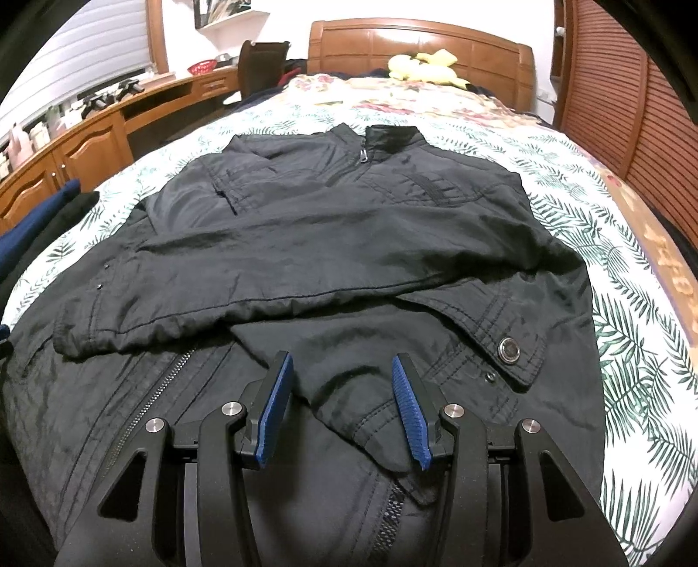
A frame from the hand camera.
Judging by eye, the surface at 192,389 is 5.1 inches from the camera.
The scene depth at the surface at 350,73 is 50.4 inches.
From the lens, the surface at 347,471 is about 4.1 inches away.
Weighing the surface at 188,432 against the surface at 308,145 for camera distance, the nearer is the surface at 188,432.
Weighing the surface at 366,420 against the surface at 356,164 for camera distance, the nearer is the surface at 366,420.
A straight line from the surface at 308,145 to the surface at 192,389 would be 15.6 inches long.
The surface at 366,420 and the surface at 347,471 sit about 1.1 inches from each other.
